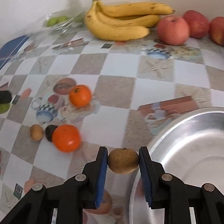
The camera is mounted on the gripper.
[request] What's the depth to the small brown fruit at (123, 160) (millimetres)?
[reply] 109 mm
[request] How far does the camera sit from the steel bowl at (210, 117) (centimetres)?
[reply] 15.3 cm
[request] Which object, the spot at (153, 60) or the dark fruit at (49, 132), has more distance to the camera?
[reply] the spot at (153, 60)
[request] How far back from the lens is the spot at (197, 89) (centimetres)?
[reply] 20.6 cm
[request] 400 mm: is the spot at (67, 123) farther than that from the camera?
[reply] no
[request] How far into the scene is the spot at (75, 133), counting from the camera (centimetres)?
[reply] 18.1 cm
